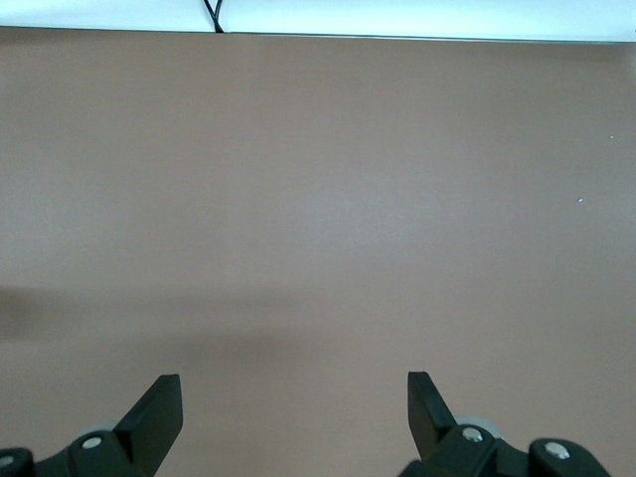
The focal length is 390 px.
the spot at pixel (566, 323) depth (centimetres) ... 62.7
the spot at pixel (566, 323) ↔ the spot at pixel (219, 366) distance (centimetres) ... 57.1
spatial distance the spot at pixel (359, 314) to the spot at pixel (572, 61) (centimetres) ... 55.5
Euclidean the spot at pixel (263, 180)–the spot at pixel (213, 27) (centimetres) ... 26.4
the spot at pixel (572, 61) depth (from camera) (centimetres) ... 63.9
the spot at pixel (300, 325) distance to camera (centimetres) ... 61.6
